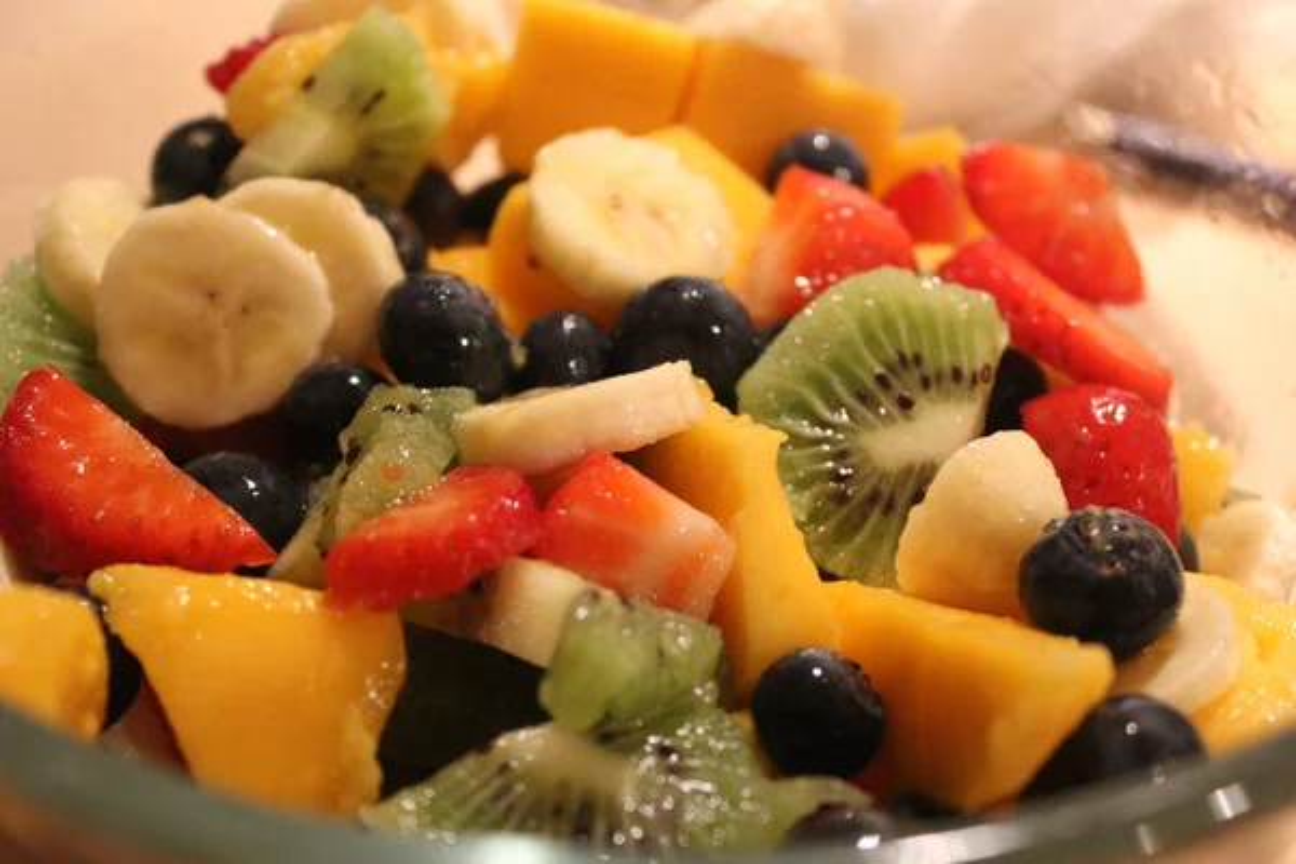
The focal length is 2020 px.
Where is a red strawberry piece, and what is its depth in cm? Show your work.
Location: (1059, 322)
Edges: (955, 253), (1167, 398)
Apparent size = √((1167 - 955)² + (398 - 253)²) = 257 px
True size ≈ 3.6 cm
Depth = focal length × true size / apparent size = 2020 × 3.6 / 257 = 28.3 cm
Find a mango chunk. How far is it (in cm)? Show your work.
Location: (262, 681)
Edges: (96, 573), (381, 772)
Apparent size = √((381 - 96)² + (772 - 573)²) = 348 px
True size ≈ 3.6 cm
Depth = focal length × true size / apparent size = 2020 × 3.6 / 348 = 20.9 cm
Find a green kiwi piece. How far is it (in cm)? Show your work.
Location: (873, 407)
Edges: (815, 562), (925, 279)
Apparent size = √((925 - 815)² + (562 - 279)²) = 304 px
True size ≈ 4.0 cm
Depth = focal length × true size / apparent size = 2020 × 4.0 / 304 = 26.6 cm
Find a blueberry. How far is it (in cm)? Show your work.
Location: (1119, 746)
Edges: (1022, 793), (1189, 722)
Apparent size = √((1189 - 1022)² + (793 - 722)²) = 181 px
True size ≈ 1.9 cm
Depth = focal length × true size / apparent size = 2020 × 1.9 / 181 = 21.2 cm
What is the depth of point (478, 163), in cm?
34.5
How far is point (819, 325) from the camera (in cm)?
26.6
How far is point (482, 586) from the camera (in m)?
0.221
